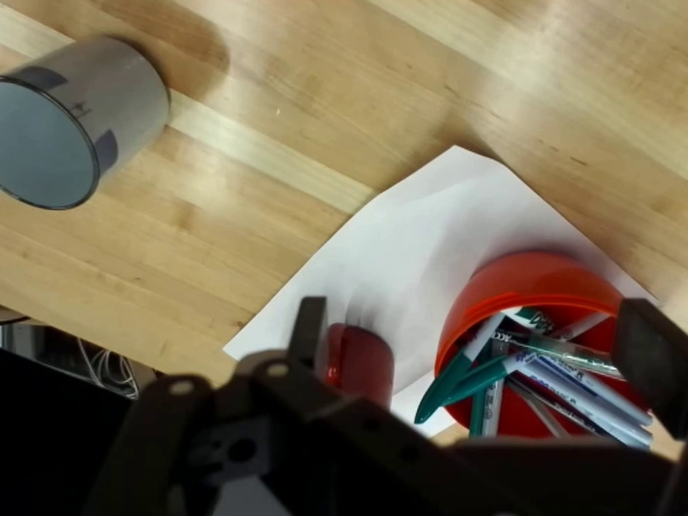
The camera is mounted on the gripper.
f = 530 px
Q: Report the point-to-point distance between pixel (656,228) and pixel (398,246). Use centimeters. Leave out the unit.
A: 17.3
Q: Depth estimate for pixel (56,264), please. Use centimeters. Leave out the unit.
A: 46.3
Q: Estimate depth: pixel (222,331). Use centimeters. Leave out the unit.
A: 47.6
Q: How far is pixel (62,154) from me, looking through this camera, in centimeters? Leave out the unit.
A: 27.4
Q: Q: distance between pixel (178,327) and pixel (62,154), in centimeters? Leave out the unit.
A: 23.9
Q: what is distance of pixel (656,228) to the camera
Use centimeters. Leave out the unit.
A: 33.6
